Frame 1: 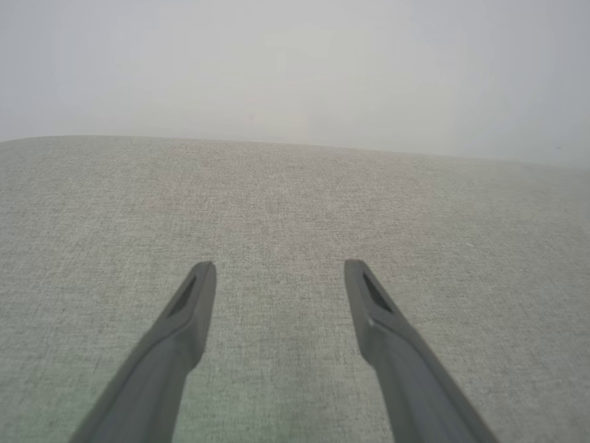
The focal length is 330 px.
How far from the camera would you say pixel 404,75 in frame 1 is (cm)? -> 50.9
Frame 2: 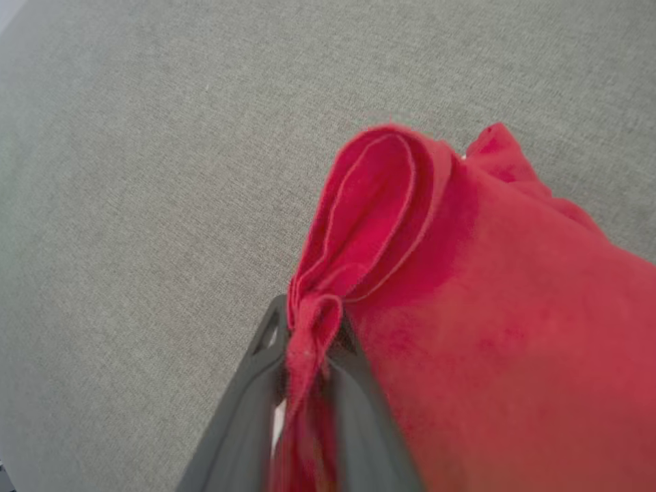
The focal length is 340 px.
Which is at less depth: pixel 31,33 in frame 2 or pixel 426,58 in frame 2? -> pixel 426,58 in frame 2
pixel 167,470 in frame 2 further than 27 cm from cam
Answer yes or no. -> No.
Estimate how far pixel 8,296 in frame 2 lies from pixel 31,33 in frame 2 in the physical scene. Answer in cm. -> 28.8
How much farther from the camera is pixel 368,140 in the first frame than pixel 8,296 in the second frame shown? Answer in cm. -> 36.2
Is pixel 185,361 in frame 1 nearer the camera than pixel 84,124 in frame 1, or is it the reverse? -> pixel 185,361 in frame 1
